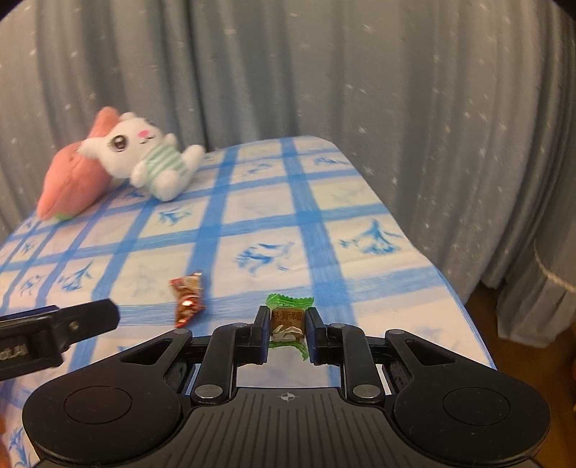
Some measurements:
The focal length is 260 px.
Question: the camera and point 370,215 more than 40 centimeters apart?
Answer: no

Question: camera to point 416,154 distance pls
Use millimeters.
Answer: 692

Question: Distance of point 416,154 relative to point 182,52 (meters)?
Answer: 0.674

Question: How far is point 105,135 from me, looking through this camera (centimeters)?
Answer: 32.3

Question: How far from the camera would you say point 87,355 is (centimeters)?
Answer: 18.3

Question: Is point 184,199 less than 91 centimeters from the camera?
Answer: yes

